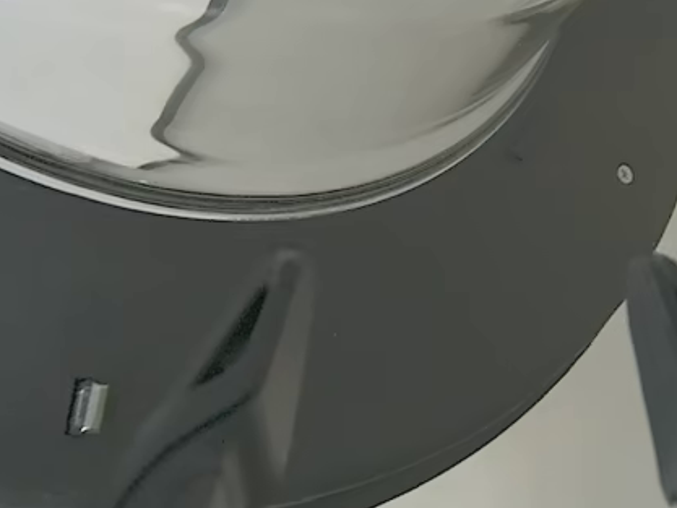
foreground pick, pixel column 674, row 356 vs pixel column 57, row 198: pixel column 674, row 356
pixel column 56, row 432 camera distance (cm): 20
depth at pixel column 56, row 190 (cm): 22
